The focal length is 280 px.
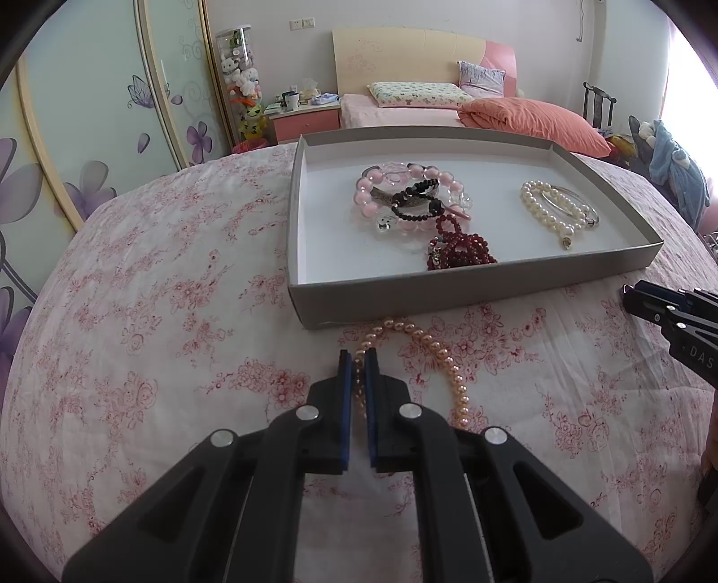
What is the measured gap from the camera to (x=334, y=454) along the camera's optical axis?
66mm

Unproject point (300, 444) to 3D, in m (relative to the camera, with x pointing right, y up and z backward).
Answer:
(-0.016, -0.042, -0.068)

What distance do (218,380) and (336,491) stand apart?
8.1cm

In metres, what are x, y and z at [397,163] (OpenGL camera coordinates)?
(0.040, 0.131, -0.255)

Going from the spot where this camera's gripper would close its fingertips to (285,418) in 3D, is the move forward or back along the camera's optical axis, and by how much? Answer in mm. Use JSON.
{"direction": "back", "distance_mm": 56}

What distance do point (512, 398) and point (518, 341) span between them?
0.111 ft

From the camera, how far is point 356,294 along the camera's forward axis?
123 millimetres

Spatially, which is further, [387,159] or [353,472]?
[387,159]

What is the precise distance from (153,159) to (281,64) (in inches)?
48.84

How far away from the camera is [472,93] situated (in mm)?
1480

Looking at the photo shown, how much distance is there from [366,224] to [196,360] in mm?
145

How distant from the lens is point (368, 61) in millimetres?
1459

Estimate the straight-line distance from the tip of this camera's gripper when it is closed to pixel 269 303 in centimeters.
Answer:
6.5

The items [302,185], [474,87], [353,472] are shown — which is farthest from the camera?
[474,87]

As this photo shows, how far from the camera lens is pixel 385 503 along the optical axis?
0.088 metres

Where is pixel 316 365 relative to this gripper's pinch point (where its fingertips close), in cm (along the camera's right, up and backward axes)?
(-2.0, -0.1, -0.1)

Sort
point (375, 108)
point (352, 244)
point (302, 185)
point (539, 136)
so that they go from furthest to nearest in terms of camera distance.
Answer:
point (375, 108) > point (539, 136) > point (302, 185) > point (352, 244)

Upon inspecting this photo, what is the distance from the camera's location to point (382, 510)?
0.087 meters

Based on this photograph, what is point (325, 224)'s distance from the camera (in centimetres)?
19.8

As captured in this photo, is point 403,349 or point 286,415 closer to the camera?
point 286,415

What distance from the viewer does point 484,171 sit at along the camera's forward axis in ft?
0.816

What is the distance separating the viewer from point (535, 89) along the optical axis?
1.630 m

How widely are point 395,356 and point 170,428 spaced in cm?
12.6

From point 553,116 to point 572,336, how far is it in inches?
52.75

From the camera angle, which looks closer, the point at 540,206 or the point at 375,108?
the point at 540,206

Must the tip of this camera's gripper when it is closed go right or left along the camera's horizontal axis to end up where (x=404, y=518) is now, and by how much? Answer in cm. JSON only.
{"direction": "right", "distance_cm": 1.9}

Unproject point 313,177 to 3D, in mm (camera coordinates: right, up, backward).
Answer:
(-43, 111, -246)
